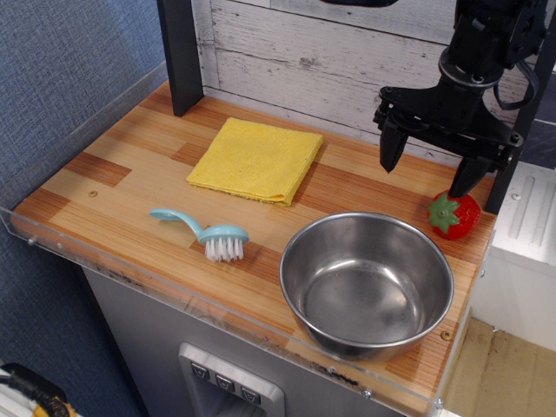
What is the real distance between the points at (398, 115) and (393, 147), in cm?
2.5
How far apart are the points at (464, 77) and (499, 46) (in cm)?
2.7
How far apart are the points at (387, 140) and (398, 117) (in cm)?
1.9
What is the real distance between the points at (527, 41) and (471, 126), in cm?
7.1
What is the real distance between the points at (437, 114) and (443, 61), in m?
0.040
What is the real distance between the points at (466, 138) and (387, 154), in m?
0.058
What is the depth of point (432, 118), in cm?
36.7
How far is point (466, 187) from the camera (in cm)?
39.3
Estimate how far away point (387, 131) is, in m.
0.391
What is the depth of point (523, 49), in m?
0.312
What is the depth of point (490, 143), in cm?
37.1
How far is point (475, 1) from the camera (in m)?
0.323
